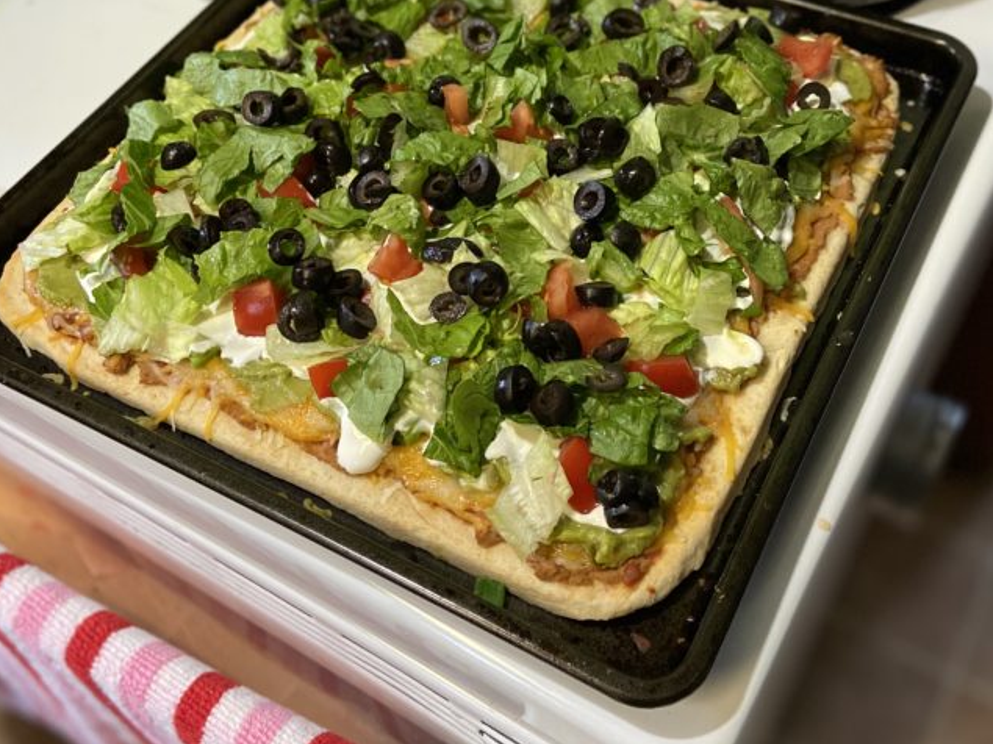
How far away does the taco pizza at x=471, y=255 sit from the point where this was shot?
(A) 58 inches (B) 30 inches
B
